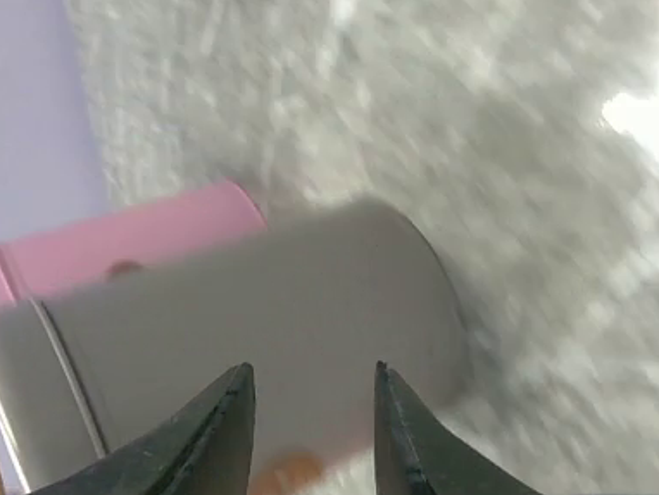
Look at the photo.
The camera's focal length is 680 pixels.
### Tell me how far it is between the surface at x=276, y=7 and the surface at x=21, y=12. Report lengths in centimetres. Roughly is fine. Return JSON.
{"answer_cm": 44}

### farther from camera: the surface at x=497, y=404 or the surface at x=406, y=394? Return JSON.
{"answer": "surface at x=497, y=404"}

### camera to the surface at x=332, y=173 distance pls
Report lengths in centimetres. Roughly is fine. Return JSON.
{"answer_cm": 32}

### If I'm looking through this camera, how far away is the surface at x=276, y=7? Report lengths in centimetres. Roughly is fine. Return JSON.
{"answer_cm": 31}

